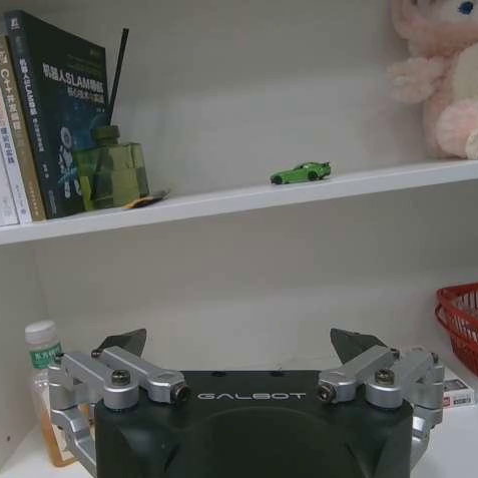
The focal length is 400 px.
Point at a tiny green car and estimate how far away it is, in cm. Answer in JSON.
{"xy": [300, 173], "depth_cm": 52.5}
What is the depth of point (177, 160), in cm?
68.9
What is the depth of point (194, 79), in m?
0.662
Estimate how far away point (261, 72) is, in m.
0.654
